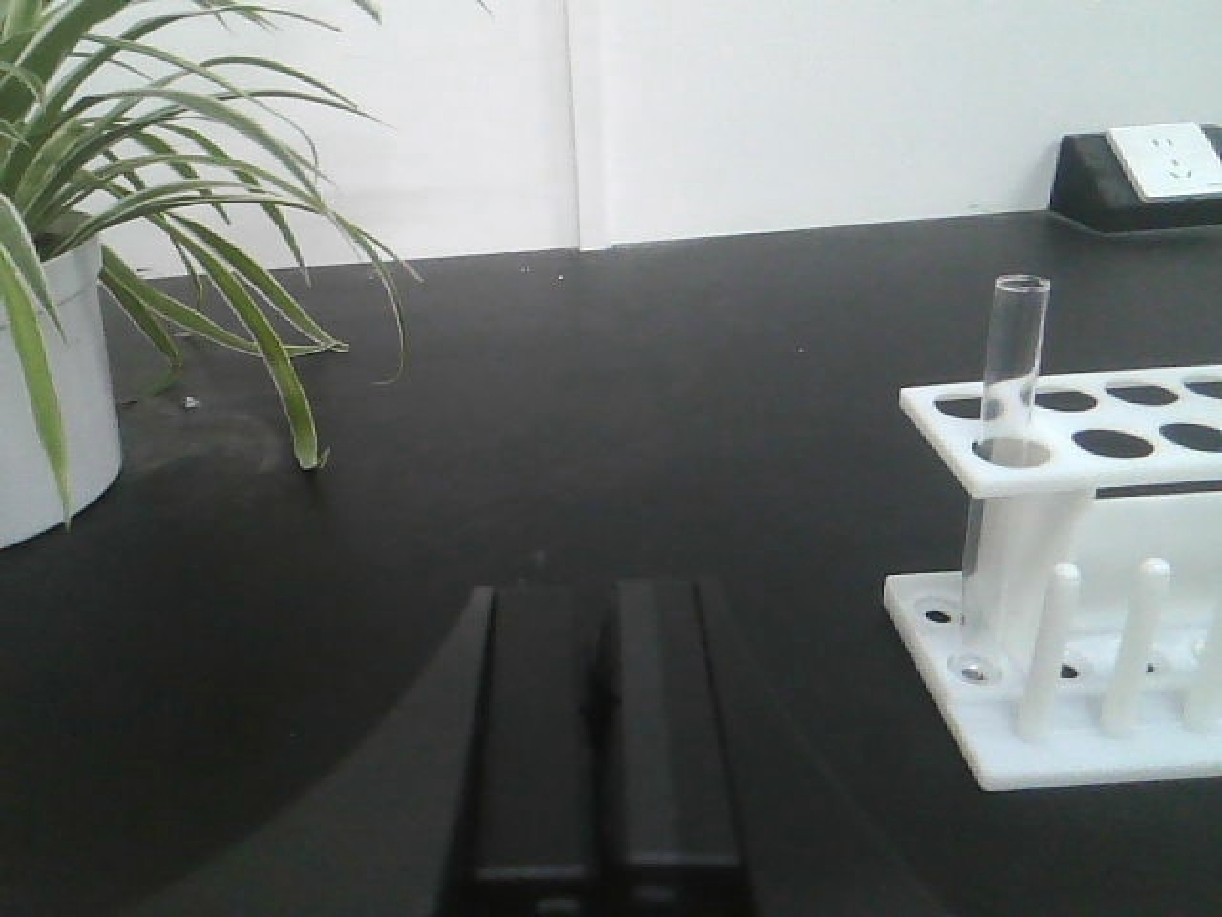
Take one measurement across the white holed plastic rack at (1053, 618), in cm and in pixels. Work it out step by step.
Actual size ≈ 14.1 cm
Endpoints: (1053, 377), (1053, 786)
Size in pixels = 786 - 377 = 409 px
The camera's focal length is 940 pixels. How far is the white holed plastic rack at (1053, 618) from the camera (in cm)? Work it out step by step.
Depth = focal length × actual size / size in pixels = 940 × 14.1 / 409 = 32.4 cm
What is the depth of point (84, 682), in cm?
36.6
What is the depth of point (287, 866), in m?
0.066
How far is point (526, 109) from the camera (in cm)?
80.3
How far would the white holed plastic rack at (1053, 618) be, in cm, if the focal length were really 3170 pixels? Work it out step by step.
Depth = focal length × actual size / size in pixels = 3170 × 14.1 / 409 = 109.3 cm
